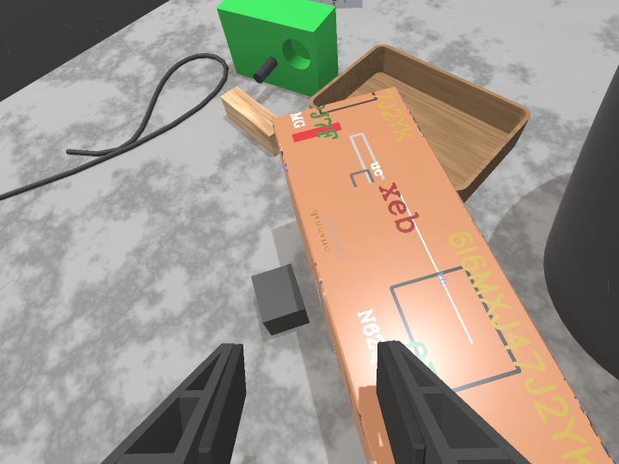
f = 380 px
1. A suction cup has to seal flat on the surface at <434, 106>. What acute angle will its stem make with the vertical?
0 deg.
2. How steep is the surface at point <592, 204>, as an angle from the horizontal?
80 deg.
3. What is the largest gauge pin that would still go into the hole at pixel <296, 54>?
2.6 cm.
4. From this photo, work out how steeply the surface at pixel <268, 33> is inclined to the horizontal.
90 deg.
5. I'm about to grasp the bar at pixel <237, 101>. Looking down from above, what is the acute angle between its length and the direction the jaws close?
49 deg.
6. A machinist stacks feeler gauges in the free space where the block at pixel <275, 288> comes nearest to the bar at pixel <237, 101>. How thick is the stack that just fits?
10.7 cm.
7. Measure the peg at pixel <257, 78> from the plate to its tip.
2.3 cm.
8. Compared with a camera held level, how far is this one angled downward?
59 deg.
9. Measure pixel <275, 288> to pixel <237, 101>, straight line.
16.5 cm.
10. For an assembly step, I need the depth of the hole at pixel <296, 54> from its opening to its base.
1.3 cm.
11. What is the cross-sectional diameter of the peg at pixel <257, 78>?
0.9 cm.
